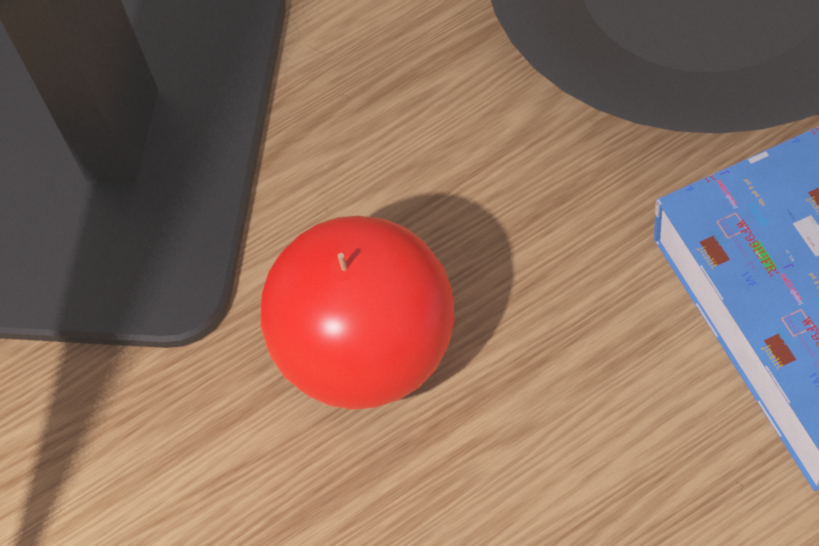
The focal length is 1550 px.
**the depth at pixel (770, 319), in mm?**
The range from the camera to pixel (770, 319) is 642 millimeters.

**How far is it from pixel (393, 333) over to pixel (141, 38), in mm?**
The distance from pixel (393, 333) to pixel (141, 38) is 250 millimeters.

**What depth does the camera see pixel (591, 388) at, in mm?**
Pixel (591, 388) appears at a camera distance of 674 millimeters.

**Looking at this photo, what's the depth of pixel (393, 333), in mm?**
From the viewpoint of this photo, pixel (393, 333) is 625 millimeters away.

